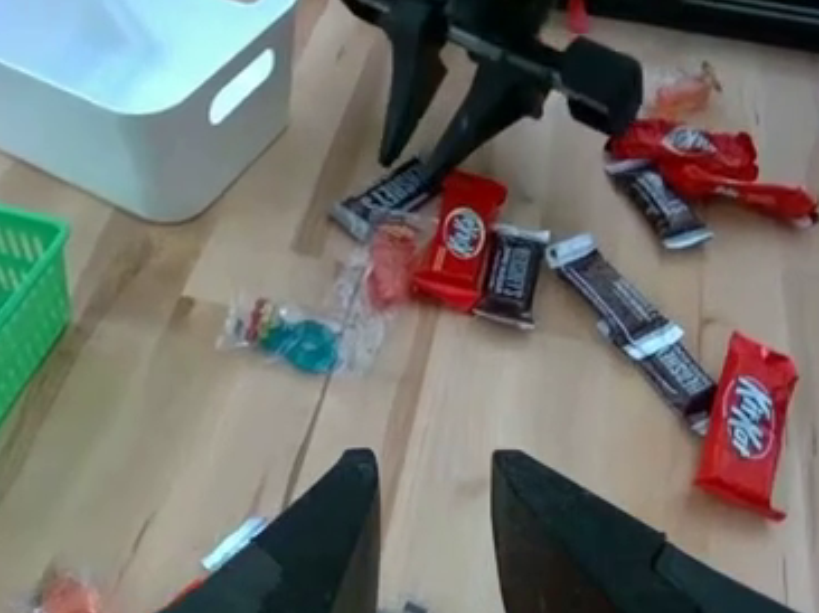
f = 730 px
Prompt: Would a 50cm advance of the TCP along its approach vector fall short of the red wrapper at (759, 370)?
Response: no

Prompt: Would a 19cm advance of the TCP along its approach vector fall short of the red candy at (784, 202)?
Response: yes

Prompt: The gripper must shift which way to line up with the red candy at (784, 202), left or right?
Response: right

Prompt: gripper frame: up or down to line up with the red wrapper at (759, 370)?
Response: down

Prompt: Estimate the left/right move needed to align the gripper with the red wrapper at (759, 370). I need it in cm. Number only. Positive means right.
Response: 17.2

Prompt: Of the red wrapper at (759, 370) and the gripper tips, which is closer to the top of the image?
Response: the red wrapper at (759, 370)

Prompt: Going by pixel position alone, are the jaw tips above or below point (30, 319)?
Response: below

